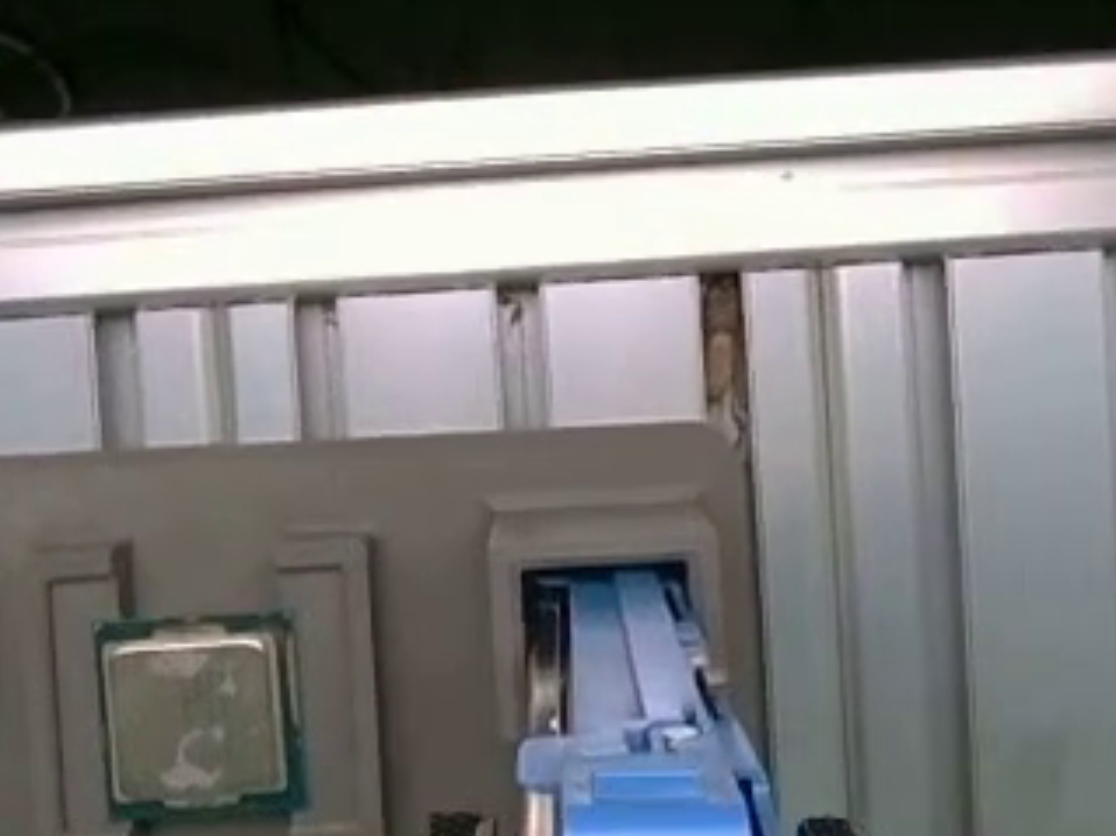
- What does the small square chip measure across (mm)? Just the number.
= 34
